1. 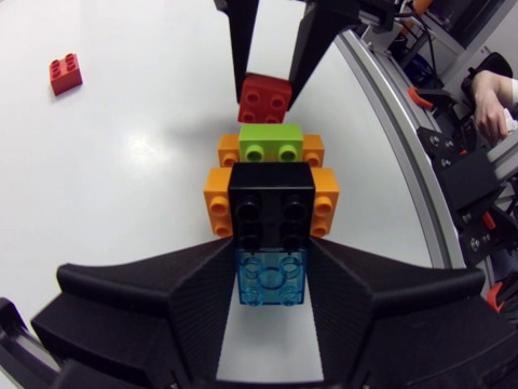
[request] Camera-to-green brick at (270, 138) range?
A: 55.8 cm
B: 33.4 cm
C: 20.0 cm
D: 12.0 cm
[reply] D: 12.0 cm
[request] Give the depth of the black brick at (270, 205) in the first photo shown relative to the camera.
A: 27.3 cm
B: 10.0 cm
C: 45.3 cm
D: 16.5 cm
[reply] B: 10.0 cm
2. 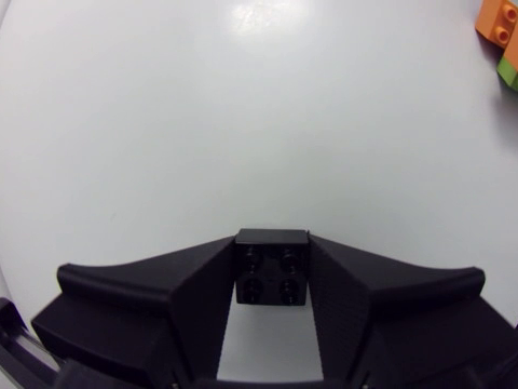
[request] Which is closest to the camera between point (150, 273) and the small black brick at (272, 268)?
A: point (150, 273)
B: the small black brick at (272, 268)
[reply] A: point (150, 273)
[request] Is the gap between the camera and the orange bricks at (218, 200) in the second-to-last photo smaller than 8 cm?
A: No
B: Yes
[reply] A: No
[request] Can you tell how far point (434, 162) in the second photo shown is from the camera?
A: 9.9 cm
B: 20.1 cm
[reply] A: 9.9 cm
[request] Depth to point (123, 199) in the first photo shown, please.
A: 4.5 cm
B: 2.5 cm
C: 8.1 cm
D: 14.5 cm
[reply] D: 14.5 cm
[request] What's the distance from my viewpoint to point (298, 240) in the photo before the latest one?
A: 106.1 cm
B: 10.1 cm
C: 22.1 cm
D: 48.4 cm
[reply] B: 10.1 cm
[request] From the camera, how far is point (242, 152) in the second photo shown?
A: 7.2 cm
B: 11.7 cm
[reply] B: 11.7 cm
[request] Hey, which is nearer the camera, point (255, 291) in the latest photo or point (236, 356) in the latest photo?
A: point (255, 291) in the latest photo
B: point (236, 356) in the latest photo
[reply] A: point (255, 291) in the latest photo
